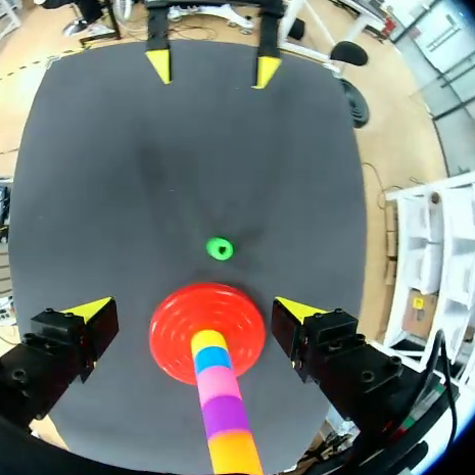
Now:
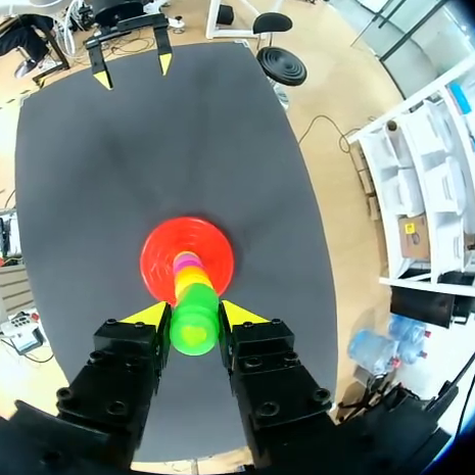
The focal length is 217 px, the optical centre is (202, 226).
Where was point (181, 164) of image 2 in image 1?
[235, 214]
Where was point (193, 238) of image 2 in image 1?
[226, 317]
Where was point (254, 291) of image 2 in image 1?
[270, 373]
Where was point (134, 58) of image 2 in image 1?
[204, 47]
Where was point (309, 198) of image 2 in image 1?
[358, 286]
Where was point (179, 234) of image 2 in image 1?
[211, 307]
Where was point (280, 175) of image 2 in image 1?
[341, 254]
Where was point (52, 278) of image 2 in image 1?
[41, 300]
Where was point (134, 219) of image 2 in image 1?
[157, 268]
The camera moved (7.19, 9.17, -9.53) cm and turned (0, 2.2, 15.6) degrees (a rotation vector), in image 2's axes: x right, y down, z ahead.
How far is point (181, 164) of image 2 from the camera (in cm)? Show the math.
Match in image 1: (235, 214)
Lens distortion: small
Corrected for the turn = (235, 214) rotated by (0, -2.2, -15.6) degrees = (222, 207)
Shift in y = 207 - 164 = 43 px
Pixels from centre = 207 - 226 = -19 px
Depth = (focal length × move down - pixels from centre × move ahead) / shift = (217 × 9.17 - (-19) × (-9.53)) / 43 = (1989.89 - 181.07) / 43 = 1808.82 / 43 = 42.1 cm
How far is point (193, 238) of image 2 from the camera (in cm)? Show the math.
Match in image 1: (226, 317)
Lens distortion: too large to triangulate
Depth by eye ≈ 38.1 cm
